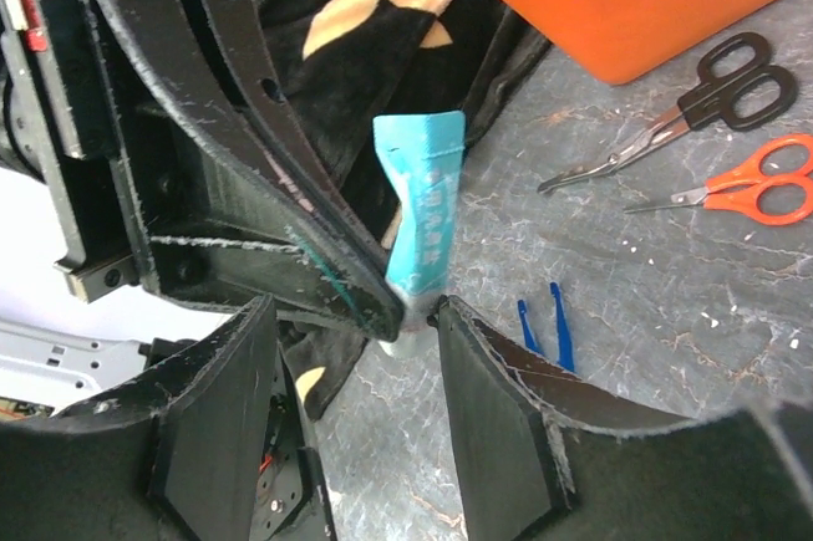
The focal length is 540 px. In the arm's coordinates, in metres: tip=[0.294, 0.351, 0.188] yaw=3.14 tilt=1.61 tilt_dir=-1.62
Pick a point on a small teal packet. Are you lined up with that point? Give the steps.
Small teal packet: pixel (417, 137)
Spot straight below the gripper: (359, 306)
Error right in the image ≈ 0.046 m
Error up in the image ≈ 0.012 m
Image right, in the arm's axes = (cos(yaw), sin(yaw)) = (cos(3.14), sin(3.14)) = (-1.000, 0.002)
Image up, in the arm's axes = (-sin(yaw), cos(yaw)) = (-0.002, -1.000)
Move = error right × image right + error up × image up = 0.046 × (-1.000, 0.002) + 0.012 × (-0.002, -1.000) = (-0.046, -0.012) m
Target = tip + move = (0.294, 0.351) + (-0.046, -0.012) = (0.248, 0.339) m
Length of the move = √((-0.046)² + (-0.012)²) = 0.048 m
Lined up (within 0.02 m)? 0.048 ≥ 0.02, so no
